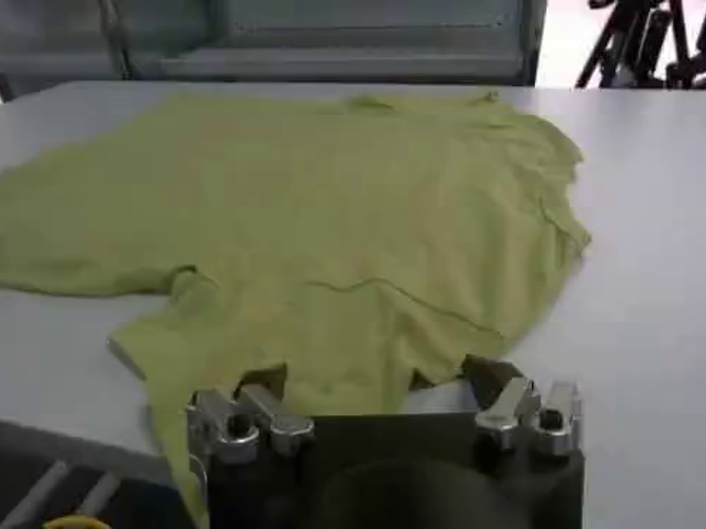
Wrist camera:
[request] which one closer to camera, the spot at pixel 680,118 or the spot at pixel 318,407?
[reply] the spot at pixel 318,407
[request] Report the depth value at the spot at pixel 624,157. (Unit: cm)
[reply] 41.8 cm
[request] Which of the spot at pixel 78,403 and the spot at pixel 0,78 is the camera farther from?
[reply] the spot at pixel 0,78
